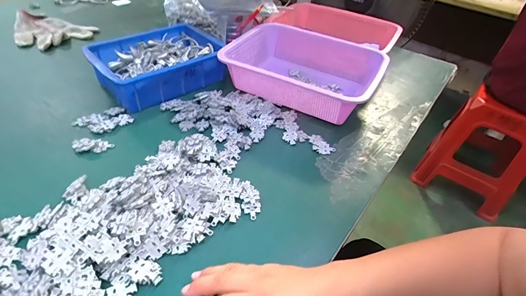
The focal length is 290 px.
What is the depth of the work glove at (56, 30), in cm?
76.4
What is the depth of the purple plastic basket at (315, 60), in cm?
63.4
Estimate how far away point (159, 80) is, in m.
0.577
